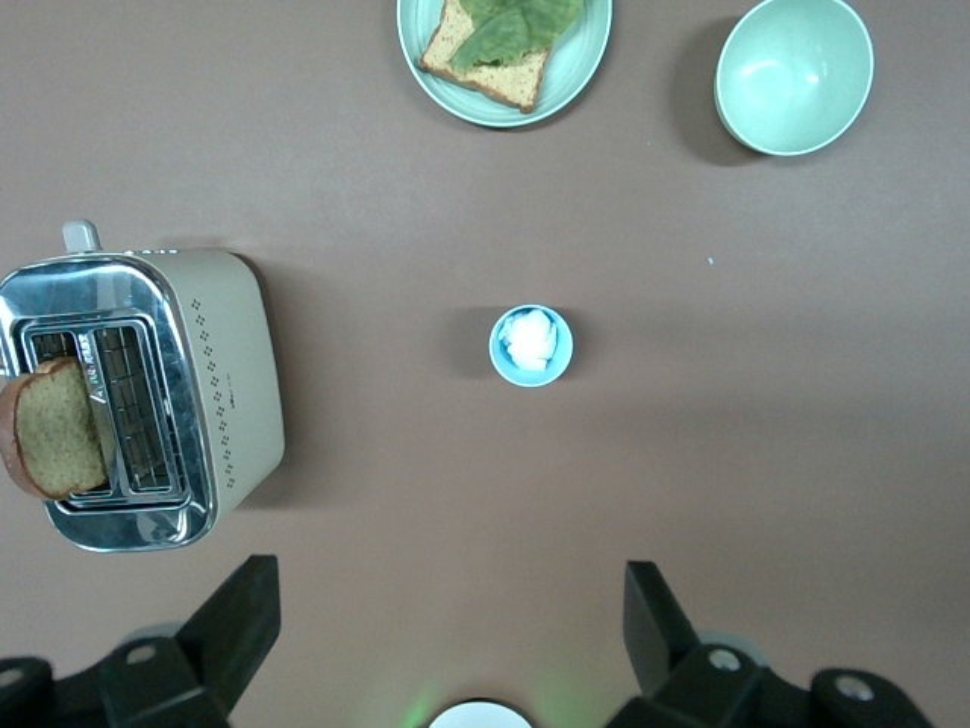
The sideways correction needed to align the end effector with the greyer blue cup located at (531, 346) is 5cm right.
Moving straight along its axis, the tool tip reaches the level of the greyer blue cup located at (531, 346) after 43cm.
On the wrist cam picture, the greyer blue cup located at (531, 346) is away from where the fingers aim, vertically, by 5cm up.
